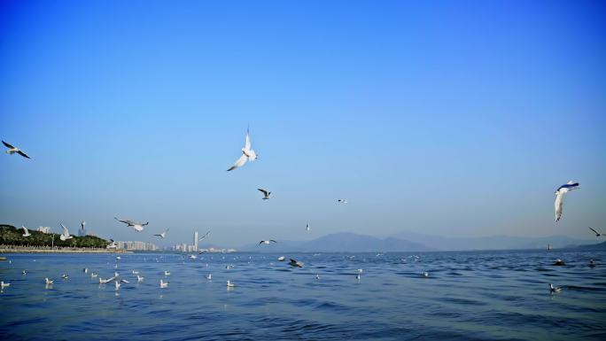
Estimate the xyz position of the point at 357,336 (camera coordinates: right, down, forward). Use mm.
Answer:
(1897, 5768, 14469)

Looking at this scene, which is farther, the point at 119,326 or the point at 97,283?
the point at 97,283

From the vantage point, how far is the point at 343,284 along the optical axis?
32469mm

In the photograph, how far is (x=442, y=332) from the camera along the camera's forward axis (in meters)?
14.9

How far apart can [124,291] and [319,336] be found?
1770 centimetres

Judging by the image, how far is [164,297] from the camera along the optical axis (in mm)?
25000

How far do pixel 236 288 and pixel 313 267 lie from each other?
104 feet

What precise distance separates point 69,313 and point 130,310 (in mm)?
2560

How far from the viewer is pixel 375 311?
19422mm

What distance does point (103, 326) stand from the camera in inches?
640

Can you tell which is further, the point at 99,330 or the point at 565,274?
the point at 565,274

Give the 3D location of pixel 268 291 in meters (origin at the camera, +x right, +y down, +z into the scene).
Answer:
(-2.35, 8.15, 27.89)

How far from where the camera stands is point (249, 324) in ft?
54.1

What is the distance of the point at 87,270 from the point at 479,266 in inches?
2016

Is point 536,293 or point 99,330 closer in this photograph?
point 99,330

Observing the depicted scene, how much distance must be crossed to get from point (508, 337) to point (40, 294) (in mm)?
25766

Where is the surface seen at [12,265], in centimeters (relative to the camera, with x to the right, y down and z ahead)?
(-3903, 1275, 5591)

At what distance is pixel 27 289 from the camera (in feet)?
91.9

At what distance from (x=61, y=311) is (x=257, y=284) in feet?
52.2

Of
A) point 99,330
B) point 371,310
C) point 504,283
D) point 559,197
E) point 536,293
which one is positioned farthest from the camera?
point 504,283

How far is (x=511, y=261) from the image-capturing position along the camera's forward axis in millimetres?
70625

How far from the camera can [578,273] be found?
39.3m

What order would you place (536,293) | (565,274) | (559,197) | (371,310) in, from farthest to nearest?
(565,274)
(536,293)
(371,310)
(559,197)
